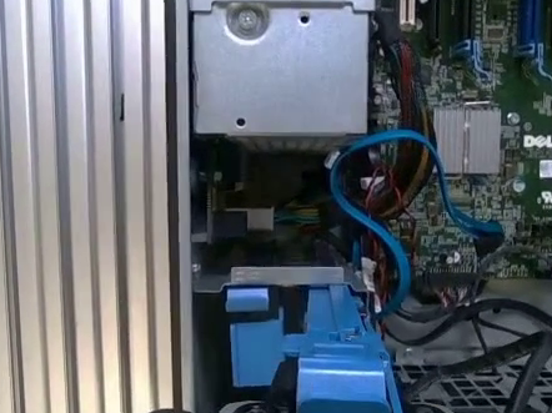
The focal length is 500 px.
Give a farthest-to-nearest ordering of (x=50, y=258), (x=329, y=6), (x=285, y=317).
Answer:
(x=50, y=258), (x=285, y=317), (x=329, y=6)

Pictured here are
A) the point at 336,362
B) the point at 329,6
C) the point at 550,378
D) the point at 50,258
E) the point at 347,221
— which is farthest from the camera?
the point at 50,258

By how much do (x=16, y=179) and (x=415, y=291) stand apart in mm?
282

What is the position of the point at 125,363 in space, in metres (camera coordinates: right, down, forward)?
(-0.106, 0.111, 0.346)

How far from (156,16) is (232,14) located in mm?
185

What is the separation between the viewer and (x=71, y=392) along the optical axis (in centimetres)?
34.7

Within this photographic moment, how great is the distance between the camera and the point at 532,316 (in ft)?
1.11

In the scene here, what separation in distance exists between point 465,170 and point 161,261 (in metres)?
0.21

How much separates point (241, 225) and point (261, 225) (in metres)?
0.03

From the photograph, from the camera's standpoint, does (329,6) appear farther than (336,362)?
Yes

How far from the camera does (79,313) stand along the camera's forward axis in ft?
1.13

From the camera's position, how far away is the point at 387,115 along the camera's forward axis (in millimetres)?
297

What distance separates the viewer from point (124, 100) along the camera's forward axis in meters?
0.34

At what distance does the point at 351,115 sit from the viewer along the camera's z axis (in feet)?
0.59

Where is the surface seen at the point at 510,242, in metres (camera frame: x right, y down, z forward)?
(0.158, 0.024, 0.327)

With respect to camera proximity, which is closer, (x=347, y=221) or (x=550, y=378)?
(x=347, y=221)

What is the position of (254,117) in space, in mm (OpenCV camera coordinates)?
(-8, -32, 179)

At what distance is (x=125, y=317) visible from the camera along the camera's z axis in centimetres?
34.5

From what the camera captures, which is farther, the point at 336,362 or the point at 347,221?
the point at 347,221

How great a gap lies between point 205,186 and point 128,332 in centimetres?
18.3

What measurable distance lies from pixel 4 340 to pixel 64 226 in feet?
0.30

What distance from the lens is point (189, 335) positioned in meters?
0.18

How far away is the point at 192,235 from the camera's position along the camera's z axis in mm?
198
